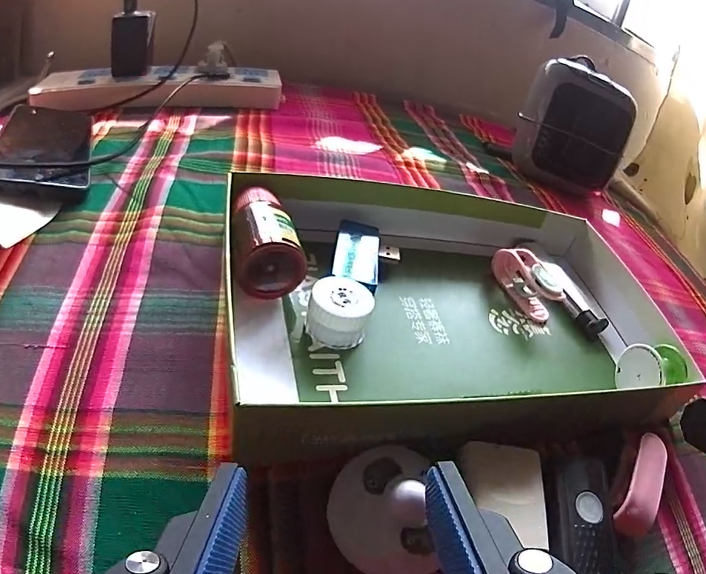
Could you work out the distance between the white card near (x=510, y=483) and the pink clip near (x=521, y=289)? Close to 0.139 m.
When you look at this photo, can you tell me which of the two, the pink clip near (x=521, y=289) or the black remote-like bar near (x=584, y=520), is positioned farther away from the camera that took it? That's the pink clip.
Between the white card near (x=510, y=483) and the brown bottle near (x=265, y=237), how much farther out is the latter? by 0.051 m
Guess how far the pink case near (x=643, y=483) is from the lens. About 0.146 m.
At what distance from the camera does the green box near (x=454, y=415) appear? 0.142 m or so.
The blue USB stick near (x=358, y=252) further away than the white cap near (x=339, y=311)? Yep
Depth-wise, how much farther is the spot at pixel (x=573, y=14) than the spot at pixel (x=267, y=418)? That's about 0.380 m.
